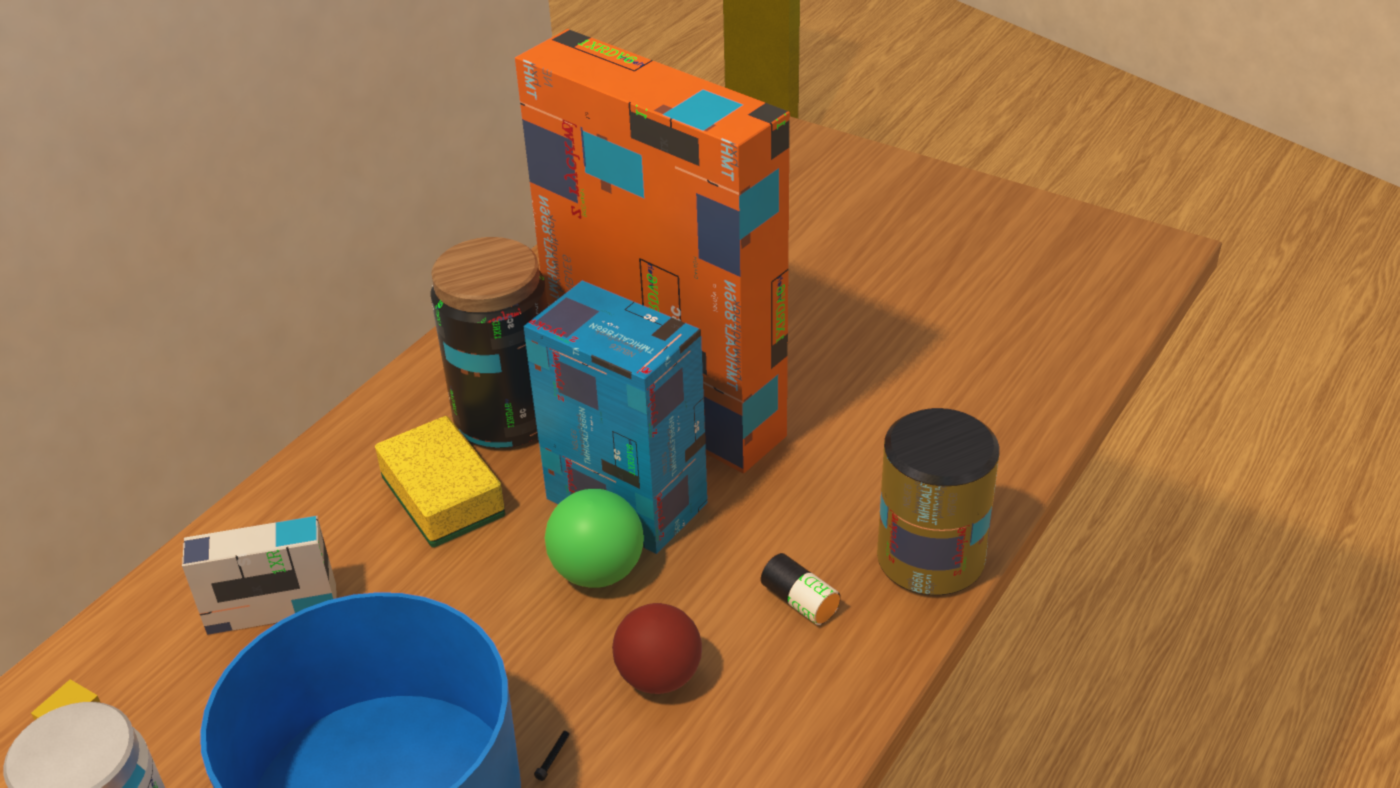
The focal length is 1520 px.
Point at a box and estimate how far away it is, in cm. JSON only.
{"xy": [668, 215], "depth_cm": 102.0}
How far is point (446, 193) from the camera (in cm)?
158.8
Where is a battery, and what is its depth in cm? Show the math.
Pixel: (800, 588)
Opposite edges: (767, 564), (833, 612)
Size in pixels = √((833 − 767)² + (612 − 564)²) = 82 px
True size ≈ 5.5 cm
Distance = focal length × true size ÷ size in pixels = 1520 × 5.5 ÷ 82 = 102.0 cm
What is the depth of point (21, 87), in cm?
111.8
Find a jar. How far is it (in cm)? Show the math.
Pixel: (488, 337)
Opposite edges: (480, 238), (510, 446)
Size in pixels = √((510 − 480)² + (446 − 238)²) = 210 px
True size ≈ 15.7 cm
Distance = focal length × true size ÷ size in pixels = 1520 × 15.7 ÷ 210 = 113.6 cm
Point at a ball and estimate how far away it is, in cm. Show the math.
Pixel: (657, 648)
Opposite edges: (657, 603), (657, 693)
Size in pixels = 693 − 603 = 90 px
True size ≈ 5.5 cm
Distance = focal length × true size ÷ size in pixels = 1520 × 5.5 ÷ 90 = 92.9 cm
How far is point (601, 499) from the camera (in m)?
1.010
